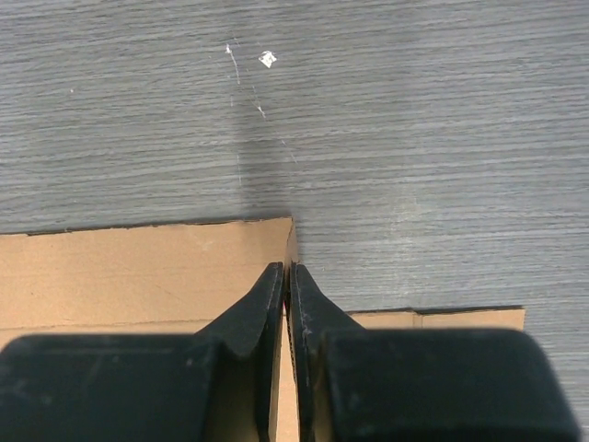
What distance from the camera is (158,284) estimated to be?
20.5 cm

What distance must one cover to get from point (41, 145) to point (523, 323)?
28.1 centimetres

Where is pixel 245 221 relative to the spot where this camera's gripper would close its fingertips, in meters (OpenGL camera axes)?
(-0.022, 0.020, -0.044)

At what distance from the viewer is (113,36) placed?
0.17m

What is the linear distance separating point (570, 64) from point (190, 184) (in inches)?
7.56

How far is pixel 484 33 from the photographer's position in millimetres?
165

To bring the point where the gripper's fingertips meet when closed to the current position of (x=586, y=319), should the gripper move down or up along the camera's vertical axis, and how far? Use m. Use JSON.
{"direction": "down", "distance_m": 0.035}

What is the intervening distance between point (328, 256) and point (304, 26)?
0.12 metres

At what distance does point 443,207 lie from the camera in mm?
188

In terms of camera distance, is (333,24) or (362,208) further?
(362,208)

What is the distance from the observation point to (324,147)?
18.2cm

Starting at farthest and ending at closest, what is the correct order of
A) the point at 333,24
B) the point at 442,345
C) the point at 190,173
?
the point at 190,173 > the point at 333,24 > the point at 442,345

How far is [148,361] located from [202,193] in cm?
16.4

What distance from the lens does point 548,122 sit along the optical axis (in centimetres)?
17.5

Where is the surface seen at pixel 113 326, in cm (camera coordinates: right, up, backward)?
(-10.5, -6.0, -21.4)

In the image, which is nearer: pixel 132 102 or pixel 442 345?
pixel 442 345

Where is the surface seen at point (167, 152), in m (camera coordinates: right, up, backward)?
(-0.063, 0.038, -0.186)

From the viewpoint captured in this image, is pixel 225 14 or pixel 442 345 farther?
pixel 225 14

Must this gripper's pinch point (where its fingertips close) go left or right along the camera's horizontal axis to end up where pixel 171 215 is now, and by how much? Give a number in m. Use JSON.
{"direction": "left", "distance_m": 0.061}

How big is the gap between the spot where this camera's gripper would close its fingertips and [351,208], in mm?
59

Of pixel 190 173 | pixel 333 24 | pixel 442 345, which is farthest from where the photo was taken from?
pixel 190 173

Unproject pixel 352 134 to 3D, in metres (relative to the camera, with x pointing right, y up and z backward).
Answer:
(0.031, 0.045, -0.180)

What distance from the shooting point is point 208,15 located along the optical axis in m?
0.17

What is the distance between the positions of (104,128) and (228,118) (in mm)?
65

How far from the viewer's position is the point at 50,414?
3.0 centimetres

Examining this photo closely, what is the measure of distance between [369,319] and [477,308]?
6.0cm

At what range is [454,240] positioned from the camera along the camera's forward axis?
192mm
